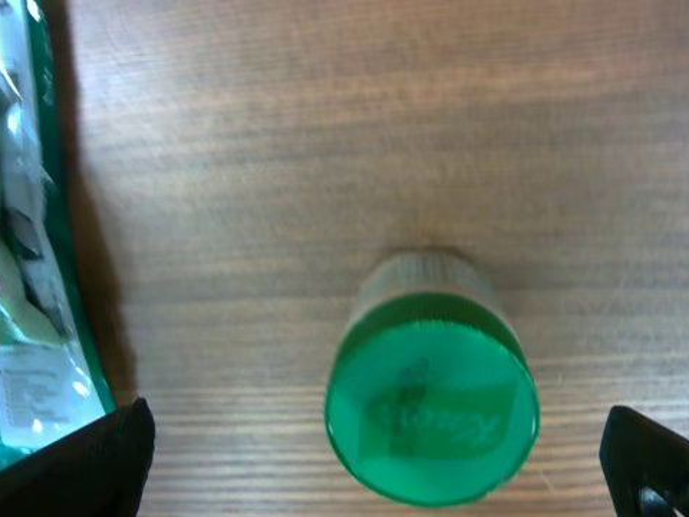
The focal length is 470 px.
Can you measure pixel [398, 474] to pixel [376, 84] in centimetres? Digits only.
14.9
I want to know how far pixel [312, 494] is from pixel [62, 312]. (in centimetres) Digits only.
15.9
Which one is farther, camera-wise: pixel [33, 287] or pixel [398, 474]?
pixel [33, 287]
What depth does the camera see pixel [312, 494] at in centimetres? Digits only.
25.8
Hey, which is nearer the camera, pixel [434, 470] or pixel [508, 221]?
pixel [434, 470]
